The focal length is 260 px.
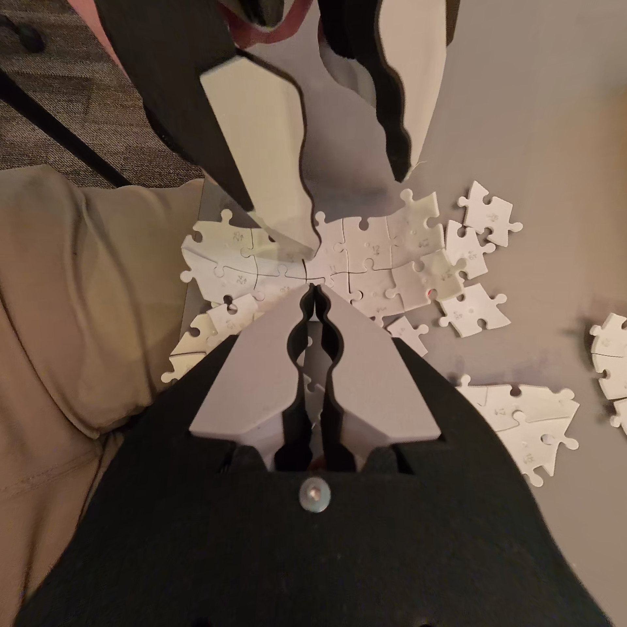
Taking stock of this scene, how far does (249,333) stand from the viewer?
9.6 cm

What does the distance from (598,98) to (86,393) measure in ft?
1.349

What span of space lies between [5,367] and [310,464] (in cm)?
21.4

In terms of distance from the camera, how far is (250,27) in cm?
8.7

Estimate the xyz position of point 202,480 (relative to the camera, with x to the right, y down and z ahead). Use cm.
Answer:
(-2.2, 3.3, 5.2)

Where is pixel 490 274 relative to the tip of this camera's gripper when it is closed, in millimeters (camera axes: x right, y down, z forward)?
(104, -8, 3)

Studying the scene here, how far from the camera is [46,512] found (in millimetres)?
183

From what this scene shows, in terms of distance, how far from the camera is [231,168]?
0.084 meters

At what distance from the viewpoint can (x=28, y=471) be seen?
0.596ft

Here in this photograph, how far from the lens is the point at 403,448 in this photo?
0.202 feet

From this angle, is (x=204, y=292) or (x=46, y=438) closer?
(x=204, y=292)

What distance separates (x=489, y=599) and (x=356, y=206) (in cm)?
16.4

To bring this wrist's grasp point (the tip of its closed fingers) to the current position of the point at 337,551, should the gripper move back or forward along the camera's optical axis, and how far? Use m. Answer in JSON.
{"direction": "back", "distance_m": 0.110}

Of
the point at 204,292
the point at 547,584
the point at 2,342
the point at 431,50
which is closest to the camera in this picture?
the point at 547,584

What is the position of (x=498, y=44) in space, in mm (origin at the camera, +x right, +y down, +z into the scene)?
(121, -176, 172)

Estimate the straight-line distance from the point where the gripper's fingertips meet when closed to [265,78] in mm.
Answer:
95

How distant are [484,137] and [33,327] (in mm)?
327

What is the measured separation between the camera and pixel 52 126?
0.414 metres

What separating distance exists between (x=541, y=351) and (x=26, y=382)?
334 millimetres

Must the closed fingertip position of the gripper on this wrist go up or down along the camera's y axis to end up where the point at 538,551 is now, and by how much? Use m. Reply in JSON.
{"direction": "down", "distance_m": 0.057}

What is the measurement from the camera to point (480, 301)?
151 mm

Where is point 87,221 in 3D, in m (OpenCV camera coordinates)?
(-0.175, -0.071, 0.204)

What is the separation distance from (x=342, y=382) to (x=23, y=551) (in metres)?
0.254

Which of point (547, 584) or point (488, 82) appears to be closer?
point (547, 584)

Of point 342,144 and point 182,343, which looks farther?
point 342,144

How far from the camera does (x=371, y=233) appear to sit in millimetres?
145

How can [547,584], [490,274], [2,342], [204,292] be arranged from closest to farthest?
[547,584]
[204,292]
[490,274]
[2,342]
